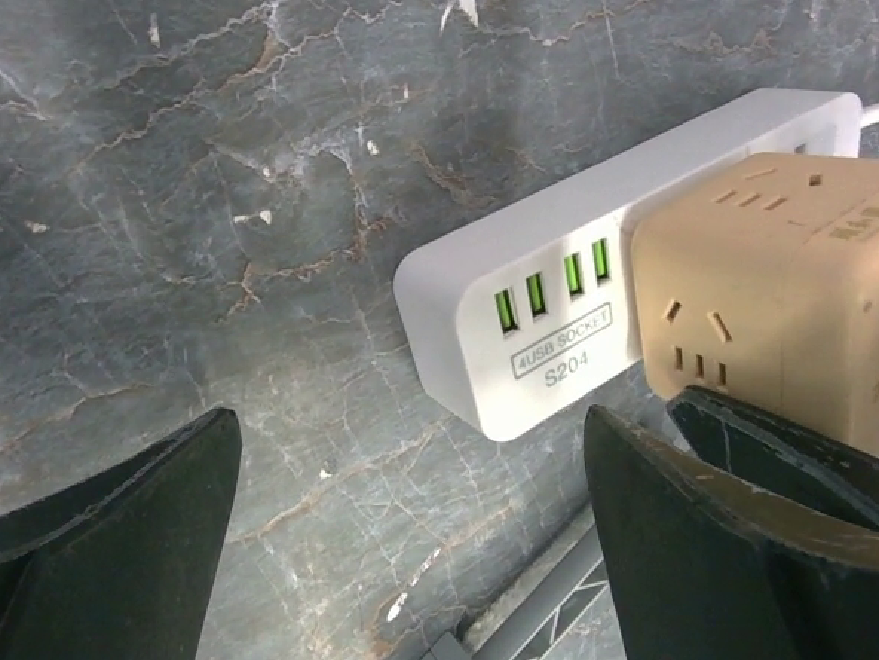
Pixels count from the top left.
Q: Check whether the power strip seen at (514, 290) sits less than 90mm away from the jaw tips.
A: yes
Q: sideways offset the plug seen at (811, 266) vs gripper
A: right: 7.9cm
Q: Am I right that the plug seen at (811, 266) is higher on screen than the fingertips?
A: yes
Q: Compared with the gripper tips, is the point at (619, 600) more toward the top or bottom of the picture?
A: bottom
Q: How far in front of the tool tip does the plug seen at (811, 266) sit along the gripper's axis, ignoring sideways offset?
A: 1.0cm
